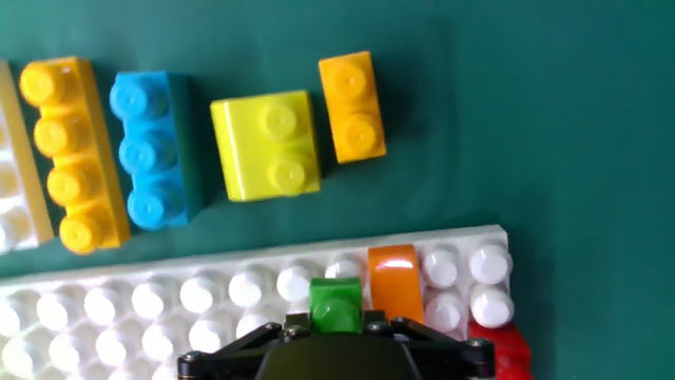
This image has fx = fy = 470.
### If someone pokes the left side of the orange brick located at <392, 260> from the camera's perspective, does it slide farther or closer with respect to the yellow brick located at <264, 126>?
[a] farther
[b] closer
a

### Suppose someone rolled the yellow brick located at <264, 126> directly at the orange brick located at <392, 260>. Would it head toward the right or left of the photo?
[a] left
[b] right
b

### If a level laser beam moves downward across the image from its top, which of the yellow brick located at <264, 126> or the orange brick located at <392, 260> does it cross first?
[a] the yellow brick
[b] the orange brick
a

